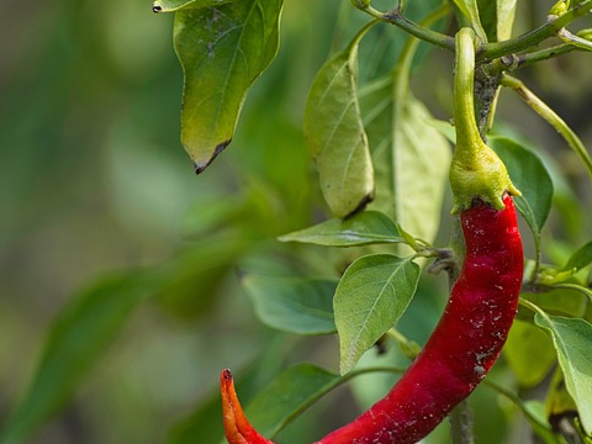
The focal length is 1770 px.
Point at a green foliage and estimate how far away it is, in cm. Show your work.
Position in the image: (339, 133)
Edges: (334, 57), (347, 215)
Size in the image = sqrt((347 - 334)^2 + (215 - 57)^2) = 159 px
True size ≈ 4.5 cm
Distance = focal length * true size / size in the image = 1770 * 4.5 / 159 = 50.1 cm
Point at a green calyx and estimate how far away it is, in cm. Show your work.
Position in the image: (470, 143)
Edges: (460, 30), (480, 200)
Size in the image = sqrt((480 - 460)^2 + (200 - 30)^2) = 171 px
True size ≈ 4.2 cm
Distance = focal length * true size / size in the image = 1770 * 4.2 / 171 = 43.5 cm
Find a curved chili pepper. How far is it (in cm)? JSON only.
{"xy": [449, 339], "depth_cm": 44.8}
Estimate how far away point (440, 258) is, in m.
0.473
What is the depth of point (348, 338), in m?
0.439
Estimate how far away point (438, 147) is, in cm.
59.1
